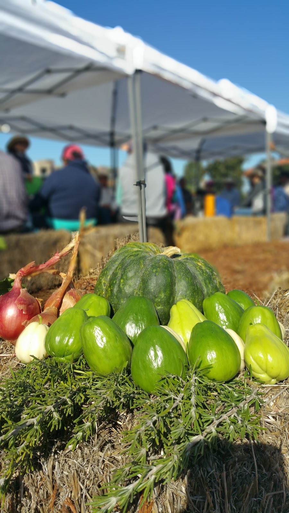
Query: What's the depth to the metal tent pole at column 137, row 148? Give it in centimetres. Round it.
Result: Approx. 390 cm
